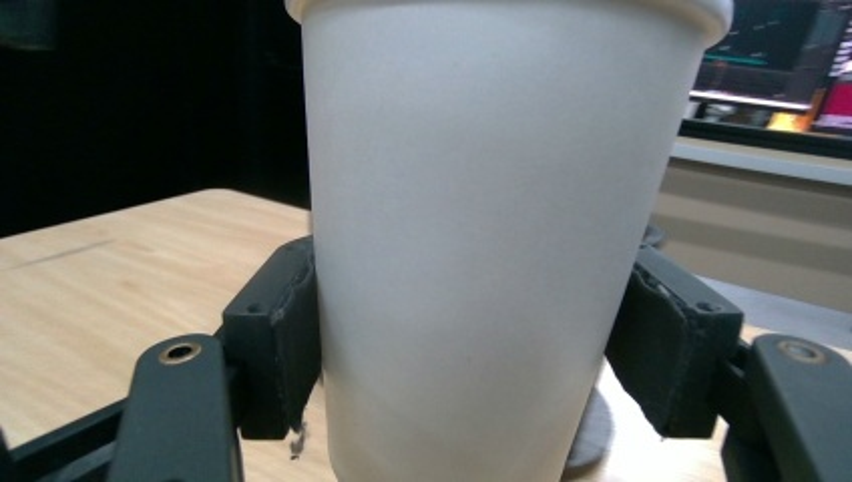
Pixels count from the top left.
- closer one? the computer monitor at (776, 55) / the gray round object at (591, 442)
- the gray round object
